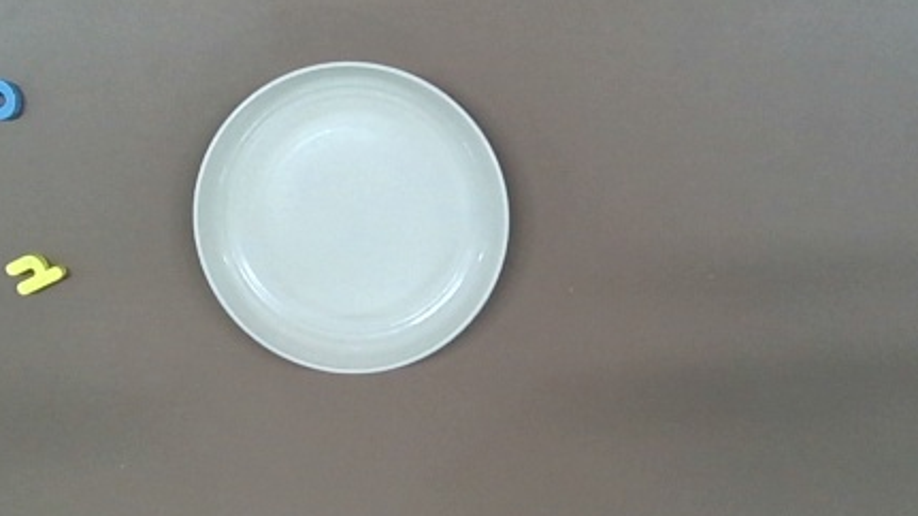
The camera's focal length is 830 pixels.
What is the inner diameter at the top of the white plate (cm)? 18.7
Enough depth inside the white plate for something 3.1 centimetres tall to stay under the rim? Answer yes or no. No.
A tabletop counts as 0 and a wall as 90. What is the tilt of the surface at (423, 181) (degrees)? 3
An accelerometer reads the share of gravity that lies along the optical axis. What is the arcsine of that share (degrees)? 78
